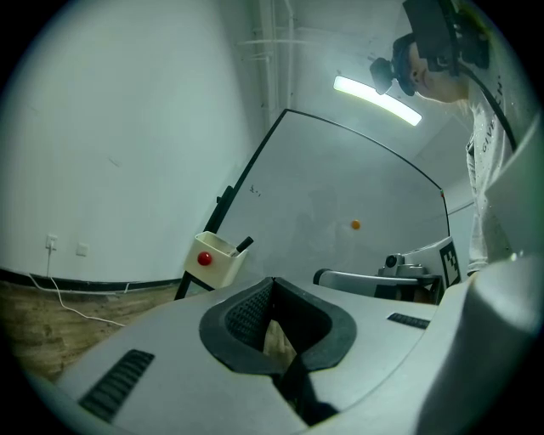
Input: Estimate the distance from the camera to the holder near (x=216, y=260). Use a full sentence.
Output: The image puts the holder near (x=216, y=260) at a depth of 28.2 centimeters.
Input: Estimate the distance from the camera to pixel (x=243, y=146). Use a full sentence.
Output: The image puts pixel (x=243, y=146) at a depth of 229.8 centimeters.
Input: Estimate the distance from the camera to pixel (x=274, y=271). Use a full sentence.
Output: The image puts pixel (x=274, y=271) at a depth of 37.8 centimeters.
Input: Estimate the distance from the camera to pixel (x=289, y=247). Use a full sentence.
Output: The image puts pixel (x=289, y=247) at a depth of 40.2 centimeters.
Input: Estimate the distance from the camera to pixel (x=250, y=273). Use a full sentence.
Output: The image puts pixel (x=250, y=273) at a depth of 37.1 centimeters.
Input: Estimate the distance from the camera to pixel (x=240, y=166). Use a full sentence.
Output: The image puts pixel (x=240, y=166) at a depth of 245.4 centimeters.
